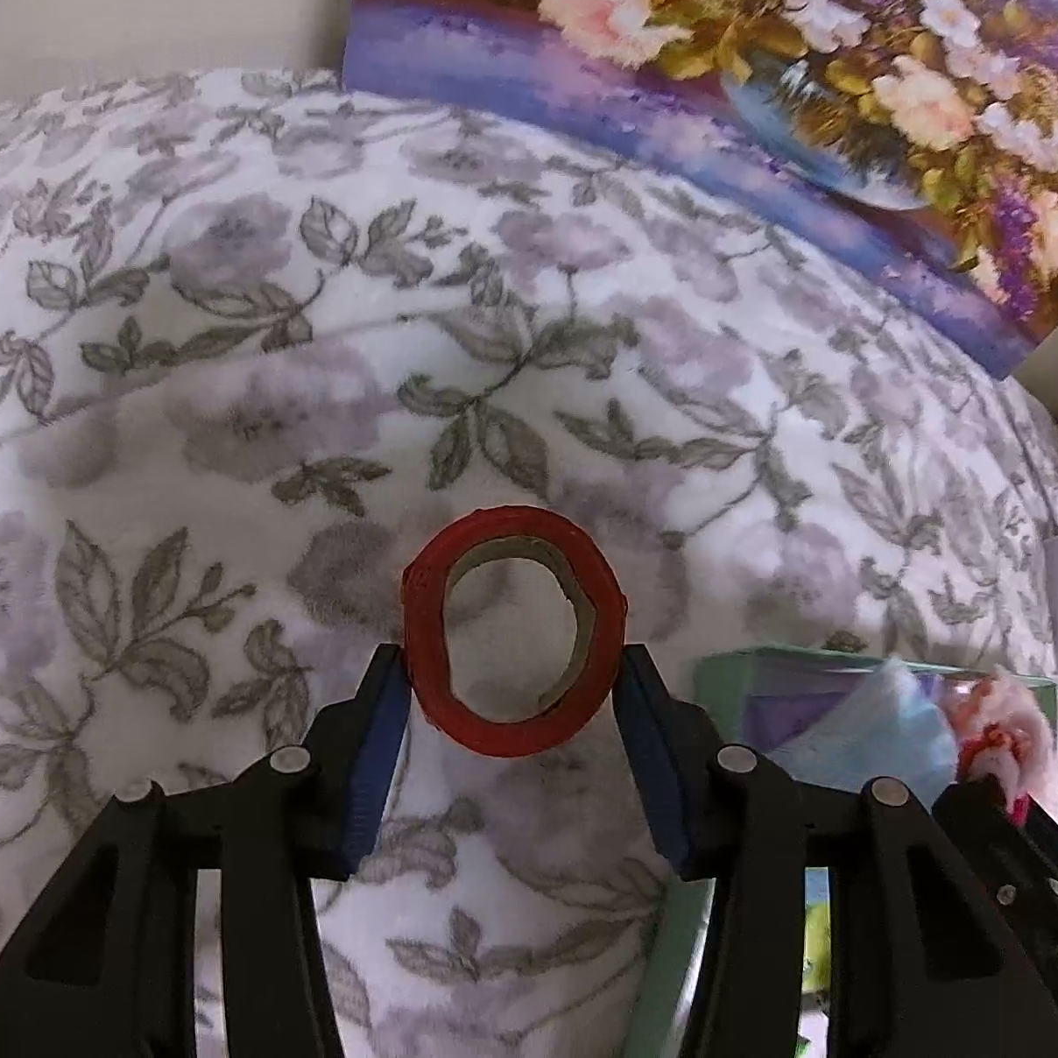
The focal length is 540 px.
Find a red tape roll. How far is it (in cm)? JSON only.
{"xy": [516, 530], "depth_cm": 12.7}
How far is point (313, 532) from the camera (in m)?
0.169
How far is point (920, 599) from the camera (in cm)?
22.0
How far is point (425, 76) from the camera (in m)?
0.250
